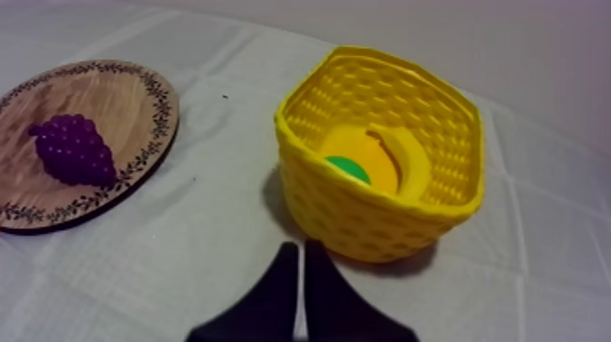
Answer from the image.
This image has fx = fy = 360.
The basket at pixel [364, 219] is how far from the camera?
9.9 inches
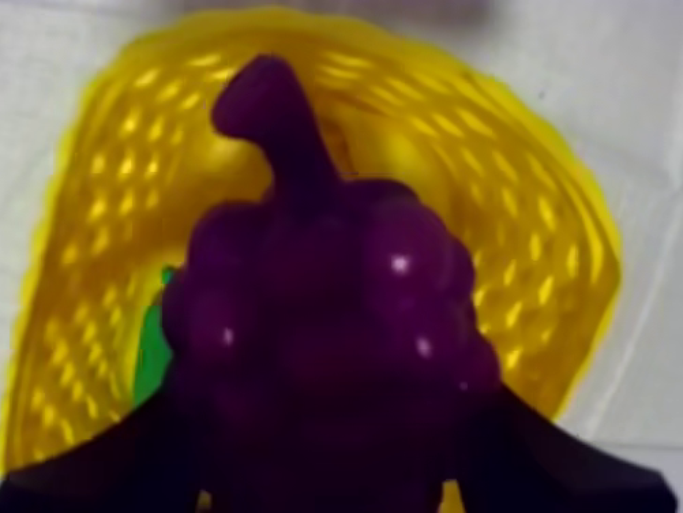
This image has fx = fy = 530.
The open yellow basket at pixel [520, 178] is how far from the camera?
7.0 inches
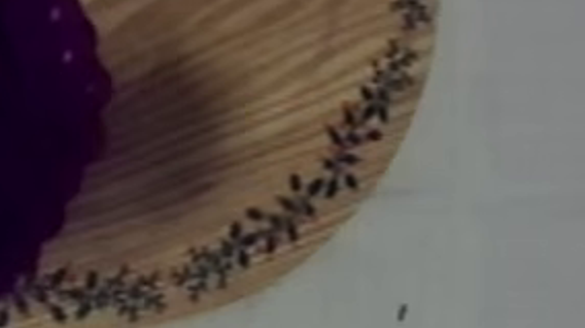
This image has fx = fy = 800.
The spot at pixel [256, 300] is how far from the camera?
13.3 inches
